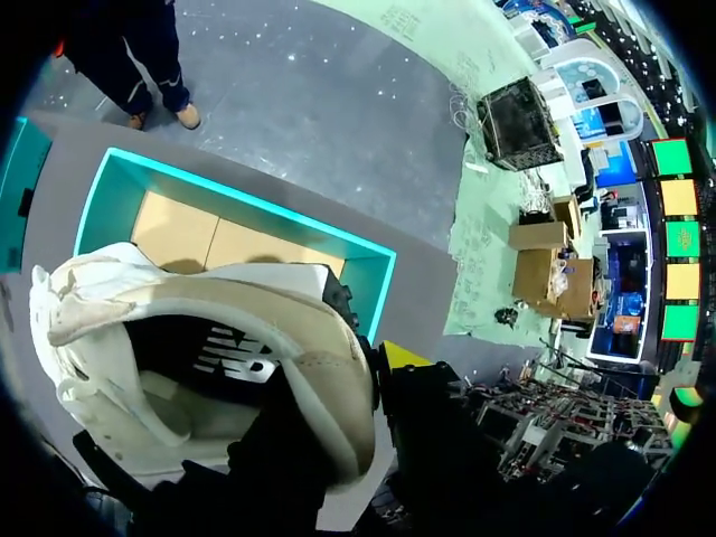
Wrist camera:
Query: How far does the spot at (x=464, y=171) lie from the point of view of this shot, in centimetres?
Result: about 166.5 cm
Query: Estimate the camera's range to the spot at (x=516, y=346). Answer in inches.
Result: about 82.6 in
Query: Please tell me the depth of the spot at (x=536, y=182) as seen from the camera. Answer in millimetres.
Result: about 2354 mm
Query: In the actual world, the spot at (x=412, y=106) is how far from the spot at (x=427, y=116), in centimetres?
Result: about 15.0 cm
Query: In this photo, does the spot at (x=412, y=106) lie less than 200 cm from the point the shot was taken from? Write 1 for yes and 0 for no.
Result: 1
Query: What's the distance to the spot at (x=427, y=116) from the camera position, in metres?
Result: about 1.517 m
